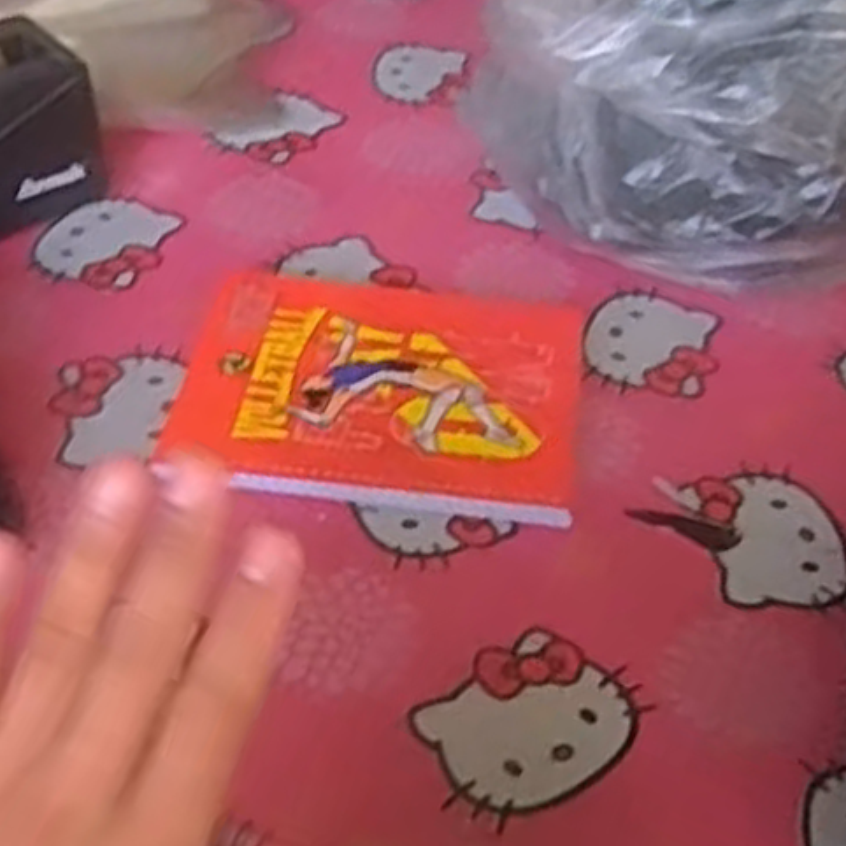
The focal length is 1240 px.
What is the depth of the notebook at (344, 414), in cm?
63.5
